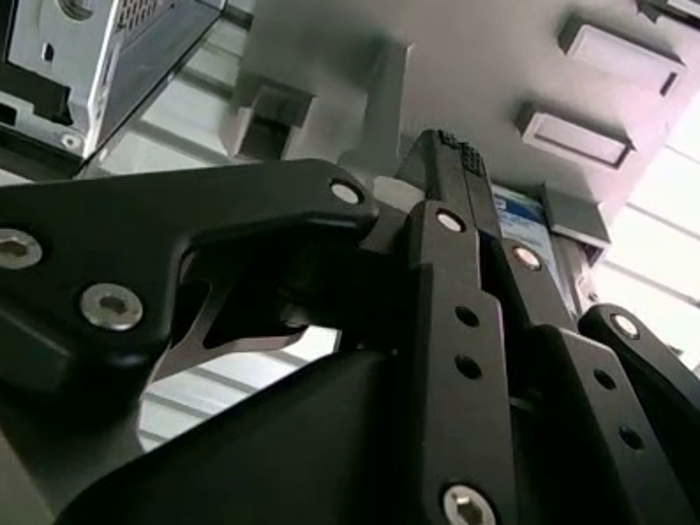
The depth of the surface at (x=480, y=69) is 0.336 meters.
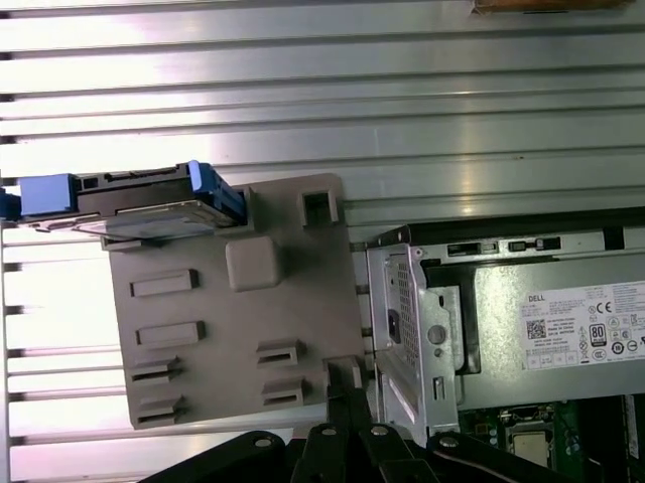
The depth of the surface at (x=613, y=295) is 0.216 meters.
